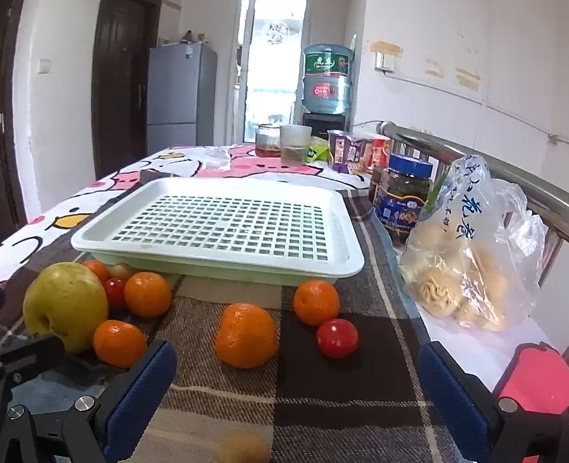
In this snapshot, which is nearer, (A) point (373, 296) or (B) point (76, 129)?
(A) point (373, 296)

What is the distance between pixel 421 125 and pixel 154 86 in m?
2.191

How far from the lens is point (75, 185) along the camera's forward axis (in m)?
1.565

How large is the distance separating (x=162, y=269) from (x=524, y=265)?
0.352 meters

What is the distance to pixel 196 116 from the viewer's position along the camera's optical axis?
7.483 feet

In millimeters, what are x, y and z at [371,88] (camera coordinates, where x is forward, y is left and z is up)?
(1187, -399, 680)

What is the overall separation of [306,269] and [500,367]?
202 mm

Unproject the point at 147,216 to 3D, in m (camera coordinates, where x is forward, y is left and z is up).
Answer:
(0.379, 0.195, 0.024)

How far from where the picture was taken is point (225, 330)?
0.562 feet

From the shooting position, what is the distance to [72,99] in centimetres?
135.1

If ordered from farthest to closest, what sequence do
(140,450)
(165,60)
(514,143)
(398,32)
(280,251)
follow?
(165,60)
(514,143)
(398,32)
(280,251)
(140,450)

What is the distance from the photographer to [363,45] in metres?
1.100

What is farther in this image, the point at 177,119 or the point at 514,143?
the point at 177,119

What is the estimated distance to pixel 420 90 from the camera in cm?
114.9

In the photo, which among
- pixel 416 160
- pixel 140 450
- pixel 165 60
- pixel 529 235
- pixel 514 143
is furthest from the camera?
pixel 165 60

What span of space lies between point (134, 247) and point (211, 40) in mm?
3107

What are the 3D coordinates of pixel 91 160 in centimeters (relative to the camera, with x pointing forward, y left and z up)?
(171.2, 139.9, 54.8)

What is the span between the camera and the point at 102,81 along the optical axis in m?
1.611

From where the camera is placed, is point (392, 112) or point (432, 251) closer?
point (432, 251)

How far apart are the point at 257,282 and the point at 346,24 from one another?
3.059 meters

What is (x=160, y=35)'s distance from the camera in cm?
213.1

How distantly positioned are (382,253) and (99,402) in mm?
335

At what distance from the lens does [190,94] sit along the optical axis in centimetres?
219.7
